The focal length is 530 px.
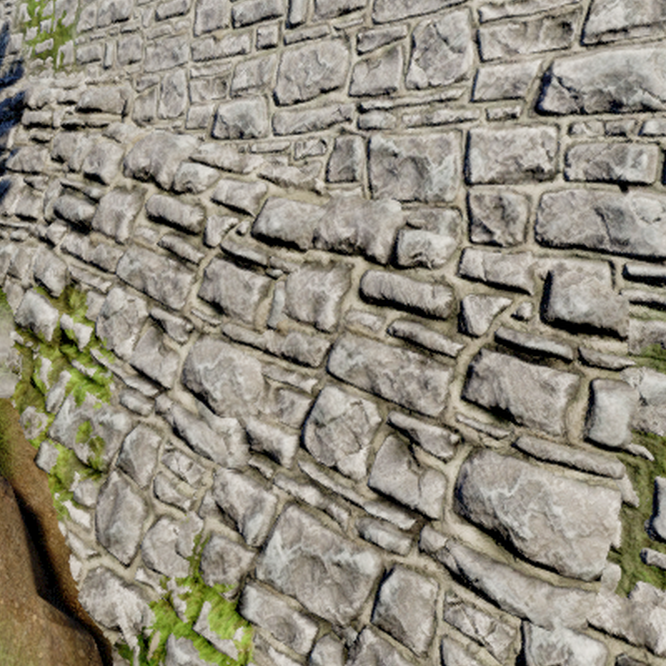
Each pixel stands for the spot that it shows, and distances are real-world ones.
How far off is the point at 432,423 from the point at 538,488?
2.55 ft

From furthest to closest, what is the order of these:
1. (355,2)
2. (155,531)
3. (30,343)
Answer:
(30,343), (155,531), (355,2)

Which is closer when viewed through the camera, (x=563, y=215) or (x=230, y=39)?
(x=563, y=215)

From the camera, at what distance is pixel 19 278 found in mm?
6940

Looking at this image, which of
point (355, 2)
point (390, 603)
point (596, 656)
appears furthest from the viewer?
point (355, 2)

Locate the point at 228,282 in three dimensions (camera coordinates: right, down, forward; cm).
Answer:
(-91, -47, 469)

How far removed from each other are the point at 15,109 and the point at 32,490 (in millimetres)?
5592

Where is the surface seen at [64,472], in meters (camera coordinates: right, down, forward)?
(-2.71, 1.37, 5.65)

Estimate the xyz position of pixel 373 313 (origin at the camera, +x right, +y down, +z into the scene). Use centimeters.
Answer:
(31, -16, 403)

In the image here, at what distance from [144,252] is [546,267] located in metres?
3.85

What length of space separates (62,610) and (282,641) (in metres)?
1.86

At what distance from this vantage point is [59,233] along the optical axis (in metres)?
6.36

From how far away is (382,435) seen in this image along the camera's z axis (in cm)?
394

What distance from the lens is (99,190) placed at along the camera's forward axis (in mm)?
5877

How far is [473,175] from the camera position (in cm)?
374

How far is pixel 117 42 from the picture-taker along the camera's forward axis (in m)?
6.80

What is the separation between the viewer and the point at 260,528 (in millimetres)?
4336

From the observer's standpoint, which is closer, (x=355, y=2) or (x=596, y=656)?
(x=596, y=656)

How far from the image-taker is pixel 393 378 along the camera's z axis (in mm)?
3859

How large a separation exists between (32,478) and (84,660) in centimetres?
200

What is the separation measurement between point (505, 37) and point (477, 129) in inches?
25.6

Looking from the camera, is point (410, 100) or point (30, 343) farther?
point (30, 343)

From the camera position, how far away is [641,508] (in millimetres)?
3180
